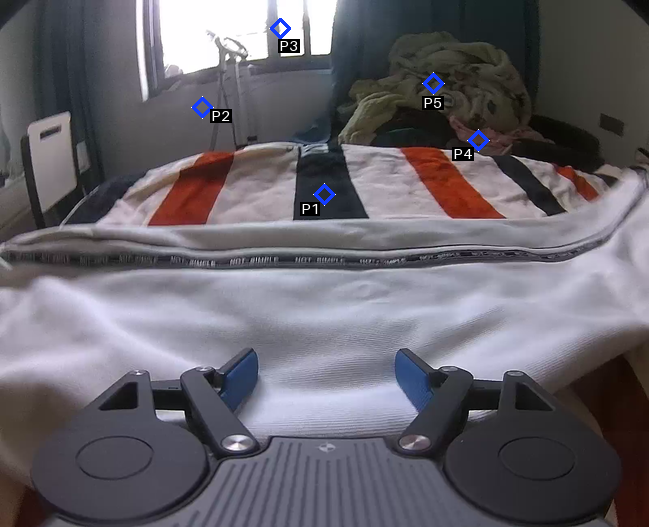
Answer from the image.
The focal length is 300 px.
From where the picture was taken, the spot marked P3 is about 51.1 in away.
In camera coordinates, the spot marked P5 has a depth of 46.2 in.
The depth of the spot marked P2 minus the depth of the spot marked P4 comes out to 10.0 in.
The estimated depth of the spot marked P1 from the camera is 16.2 in.
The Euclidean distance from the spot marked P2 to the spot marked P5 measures 48.5 in.
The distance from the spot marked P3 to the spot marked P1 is 63.8 in.
